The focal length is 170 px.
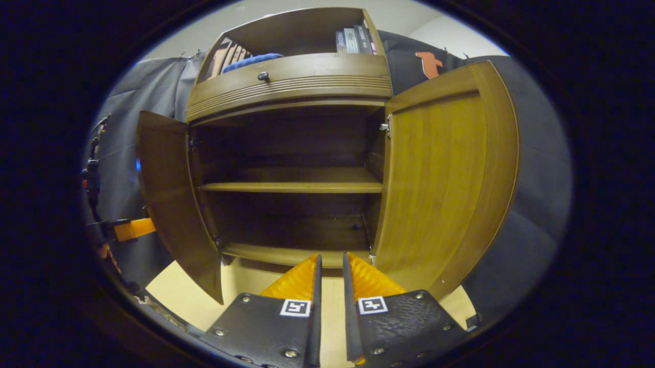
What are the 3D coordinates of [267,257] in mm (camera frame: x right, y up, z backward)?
(-192, -256, -463)

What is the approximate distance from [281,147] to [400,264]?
0.607 m

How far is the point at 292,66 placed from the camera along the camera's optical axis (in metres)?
0.271

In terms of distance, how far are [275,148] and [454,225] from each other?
651mm

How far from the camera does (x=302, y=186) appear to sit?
399mm

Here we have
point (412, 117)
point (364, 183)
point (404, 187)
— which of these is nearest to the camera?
point (412, 117)

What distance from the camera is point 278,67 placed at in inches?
10.72

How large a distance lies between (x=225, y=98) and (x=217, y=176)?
0.307 m

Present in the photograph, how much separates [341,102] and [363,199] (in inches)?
21.10

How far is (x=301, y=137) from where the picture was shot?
2.021ft

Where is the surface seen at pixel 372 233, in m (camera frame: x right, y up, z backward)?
(0.147, -0.166, -0.499)

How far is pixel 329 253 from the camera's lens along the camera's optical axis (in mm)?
513

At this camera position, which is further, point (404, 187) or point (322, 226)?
point (322, 226)

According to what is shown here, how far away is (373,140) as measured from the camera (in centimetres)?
46.7

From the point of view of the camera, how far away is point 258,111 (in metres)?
0.322

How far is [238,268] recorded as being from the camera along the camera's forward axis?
1.617 ft
